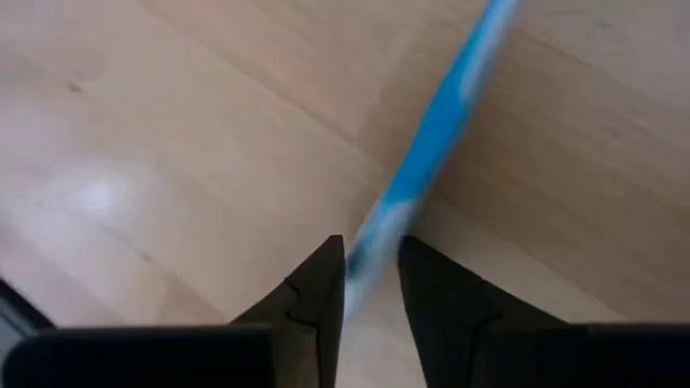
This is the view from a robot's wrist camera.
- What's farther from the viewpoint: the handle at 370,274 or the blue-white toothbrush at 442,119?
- The more distant is the handle.
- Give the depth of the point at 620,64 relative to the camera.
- I'd estimate 3 inches.
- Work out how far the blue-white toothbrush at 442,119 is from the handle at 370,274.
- It's about 2 inches.
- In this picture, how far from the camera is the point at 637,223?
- It's roughly 3 inches from the lens.
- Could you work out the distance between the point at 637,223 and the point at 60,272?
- About 10 inches, straight-line.
